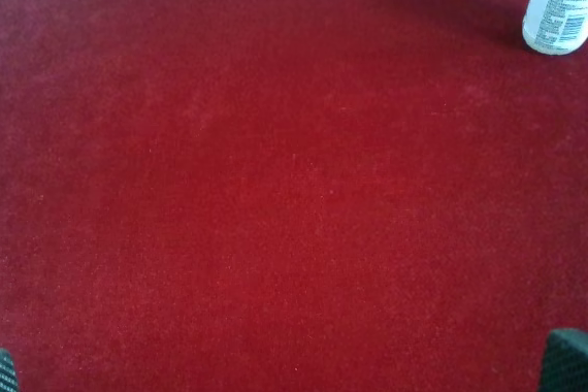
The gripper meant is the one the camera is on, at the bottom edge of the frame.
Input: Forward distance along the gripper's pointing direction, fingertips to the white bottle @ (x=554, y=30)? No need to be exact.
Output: 39 centimetres
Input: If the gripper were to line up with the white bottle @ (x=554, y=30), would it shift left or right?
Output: right
